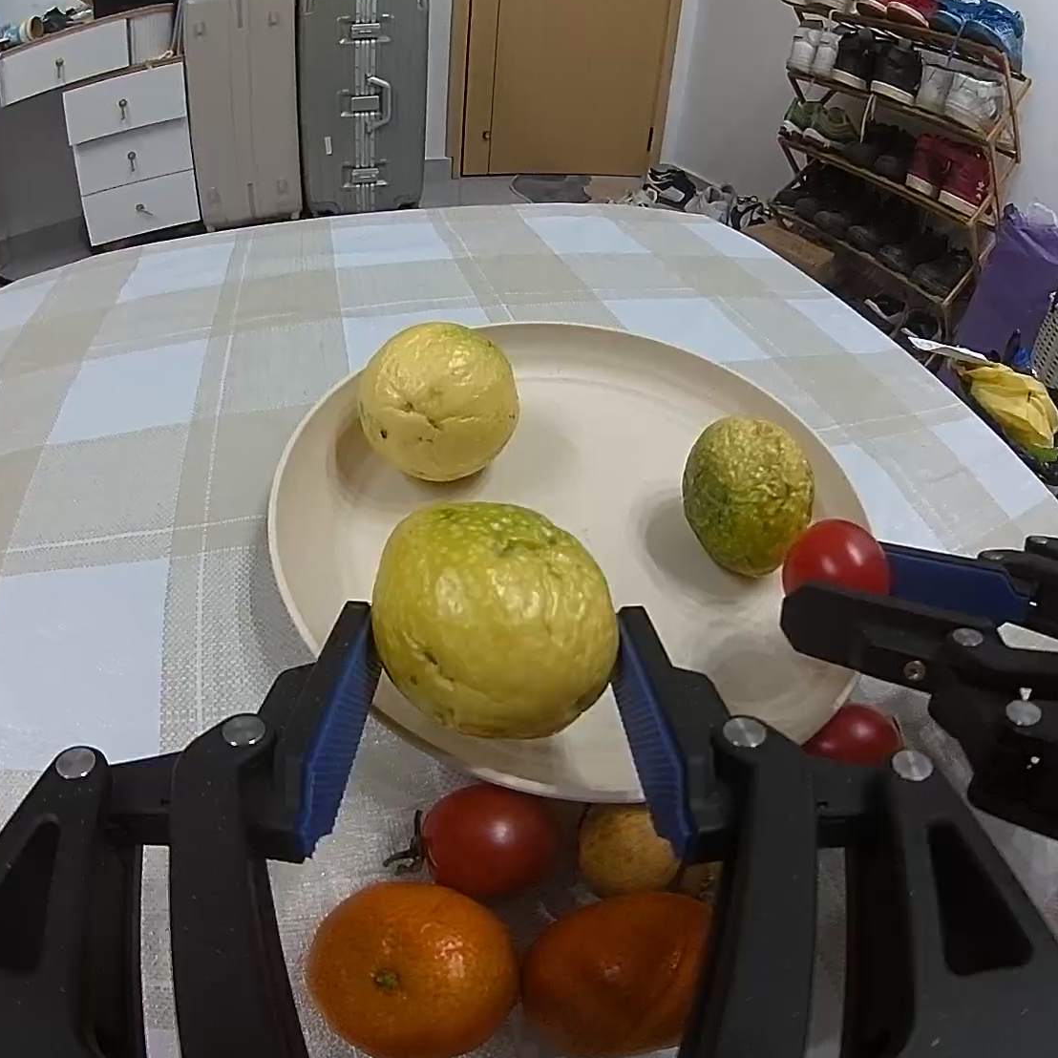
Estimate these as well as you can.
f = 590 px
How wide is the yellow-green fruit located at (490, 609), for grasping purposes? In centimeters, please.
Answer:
4.5 cm
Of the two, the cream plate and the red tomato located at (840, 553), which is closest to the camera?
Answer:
The red tomato
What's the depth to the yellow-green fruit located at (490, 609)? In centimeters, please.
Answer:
9.7 cm
